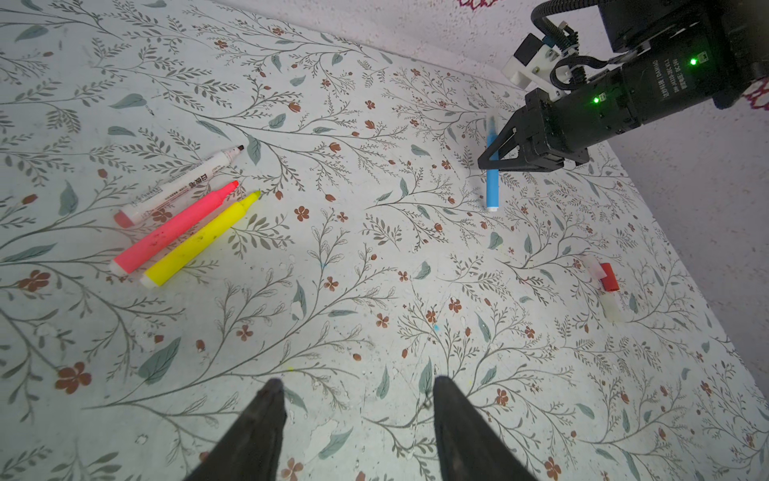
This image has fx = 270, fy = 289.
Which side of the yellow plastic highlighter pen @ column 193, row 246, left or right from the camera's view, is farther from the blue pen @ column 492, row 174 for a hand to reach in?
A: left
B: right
A
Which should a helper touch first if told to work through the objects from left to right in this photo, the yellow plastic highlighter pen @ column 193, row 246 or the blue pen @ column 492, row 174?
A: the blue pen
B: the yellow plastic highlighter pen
B
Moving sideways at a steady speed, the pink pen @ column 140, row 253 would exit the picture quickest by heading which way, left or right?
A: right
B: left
B
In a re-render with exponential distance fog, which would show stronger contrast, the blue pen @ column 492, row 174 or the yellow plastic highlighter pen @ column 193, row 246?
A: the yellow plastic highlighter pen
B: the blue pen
A
